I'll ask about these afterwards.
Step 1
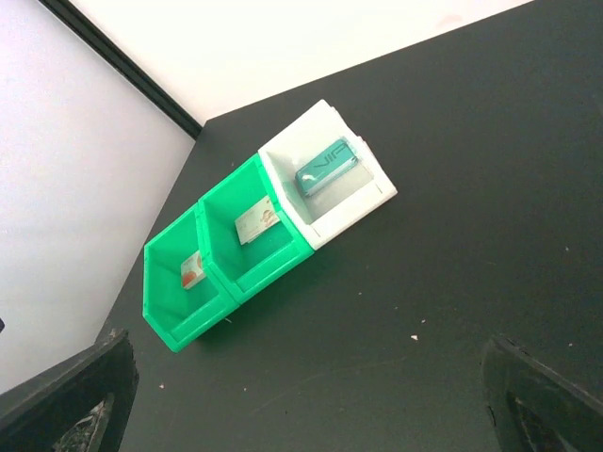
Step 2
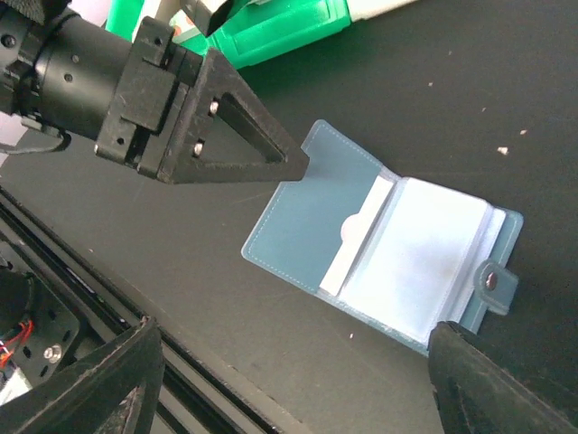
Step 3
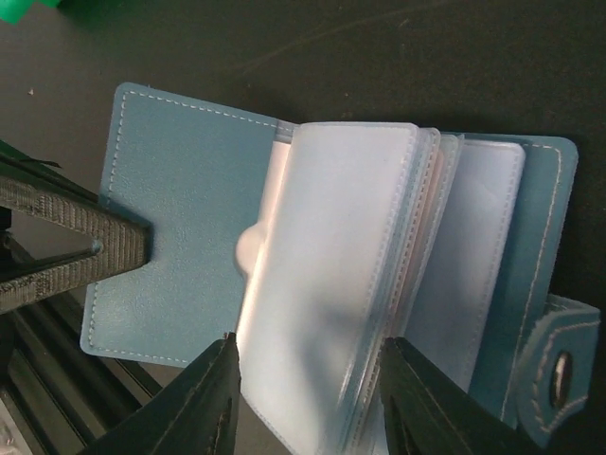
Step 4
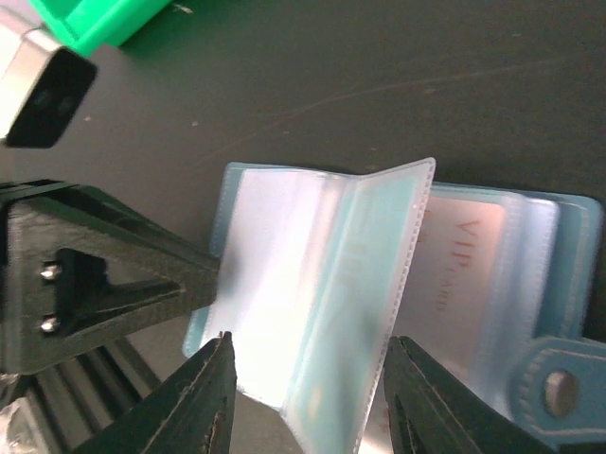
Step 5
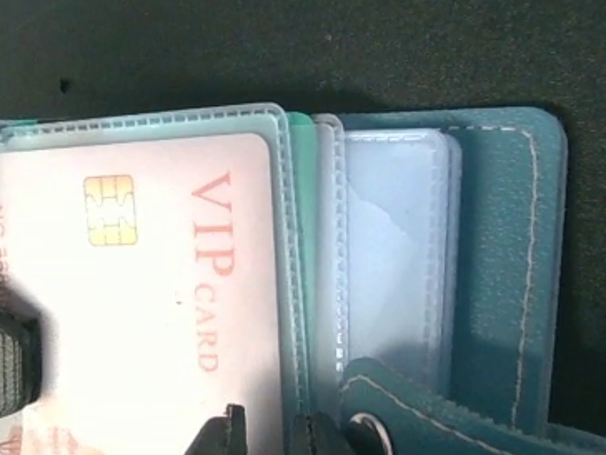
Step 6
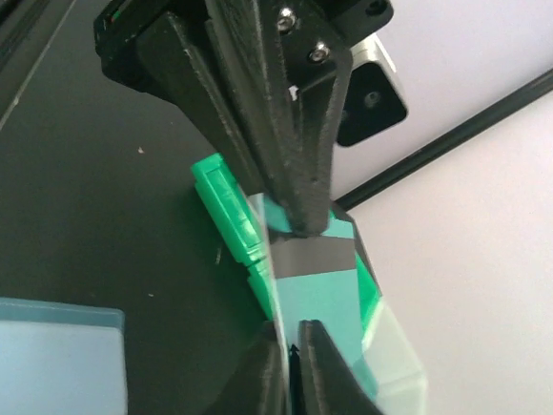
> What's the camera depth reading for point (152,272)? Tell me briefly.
The depth of point (152,272) is 305 millimetres.
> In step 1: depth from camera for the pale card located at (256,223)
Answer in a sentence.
The photo places the pale card located at (256,223) at a depth of 565 millimetres.
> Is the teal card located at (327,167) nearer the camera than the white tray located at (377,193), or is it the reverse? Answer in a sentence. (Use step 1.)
Of the two, the teal card located at (327,167) and the white tray located at (377,193), the one nearest the camera is the white tray.
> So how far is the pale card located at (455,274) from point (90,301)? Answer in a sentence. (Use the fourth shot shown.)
The Euclidean distance from the pale card located at (455,274) to point (90,301) measures 153 millimetres.
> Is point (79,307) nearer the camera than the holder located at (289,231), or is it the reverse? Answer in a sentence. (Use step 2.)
Of point (79,307) and the holder located at (289,231), the camera is closer to the holder located at (289,231).
